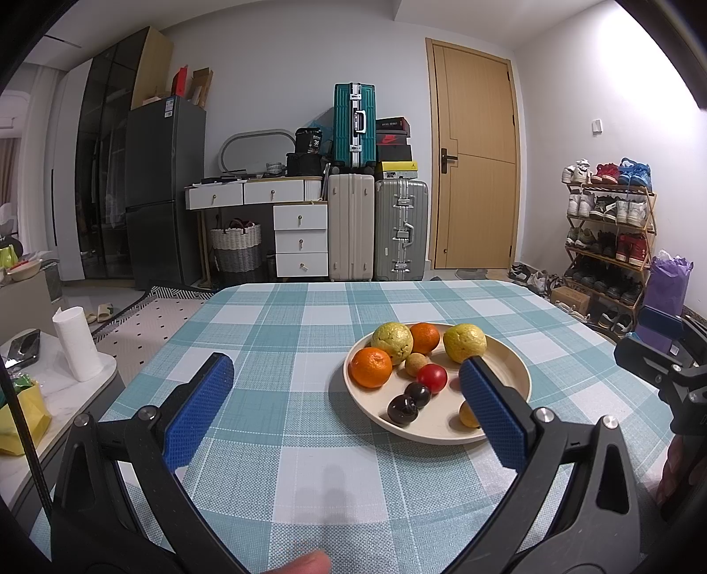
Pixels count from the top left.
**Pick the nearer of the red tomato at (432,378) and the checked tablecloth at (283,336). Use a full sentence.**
Looking at the red tomato at (432,378) and the checked tablecloth at (283,336), what sits nearer the lens is the red tomato.

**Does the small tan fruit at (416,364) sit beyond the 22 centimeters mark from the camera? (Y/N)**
Y

